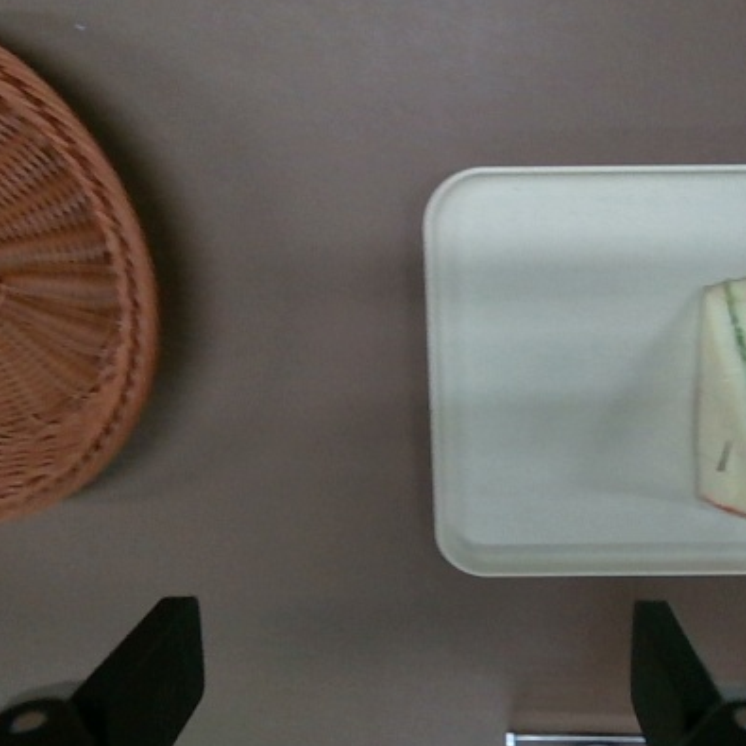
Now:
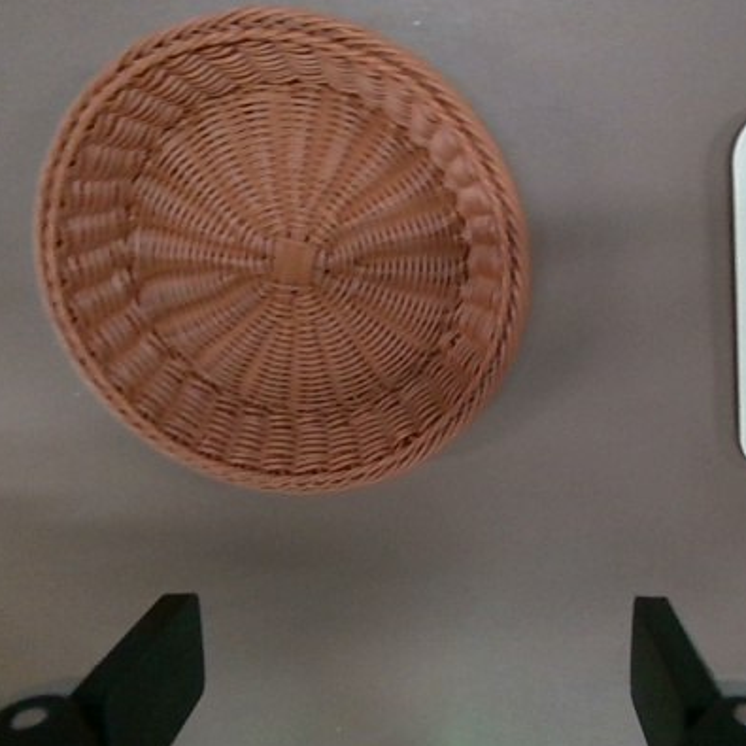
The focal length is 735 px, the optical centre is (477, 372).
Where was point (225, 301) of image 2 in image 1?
out of view
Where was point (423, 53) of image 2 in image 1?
[87, 61]
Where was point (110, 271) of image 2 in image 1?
out of view
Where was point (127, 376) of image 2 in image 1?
out of view
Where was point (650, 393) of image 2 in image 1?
[342, 467]
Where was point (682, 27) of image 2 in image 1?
[375, 71]
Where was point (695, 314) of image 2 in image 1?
[392, 388]
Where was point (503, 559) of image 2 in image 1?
hidden
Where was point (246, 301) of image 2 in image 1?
out of view
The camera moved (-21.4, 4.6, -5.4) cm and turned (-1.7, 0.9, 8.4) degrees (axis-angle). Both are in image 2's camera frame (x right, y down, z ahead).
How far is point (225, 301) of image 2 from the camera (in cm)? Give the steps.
Match in image 1: out of view, so can't triangulate
Depth by eye ~ 48.8 cm
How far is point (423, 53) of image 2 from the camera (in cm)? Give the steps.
Match in image 1: (87, 61)
Lens distortion: small
Corrected for the turn = (87, 61) rotated by (1.7, -0.9, -8.4) degrees = (23, 95)
Shift in x = 23 - 423 = -400 px
Pixels from centre = 23 - 477 = -454 px
Depth = (focal length * move right - pixels from centre * move ahead) / shift = (735 * (-21.4) - (-454) * (-5.4)) / (-400) = (-15729 - 2451.6) / (-400) = -18180.6 / (-400) = 45.5 cm
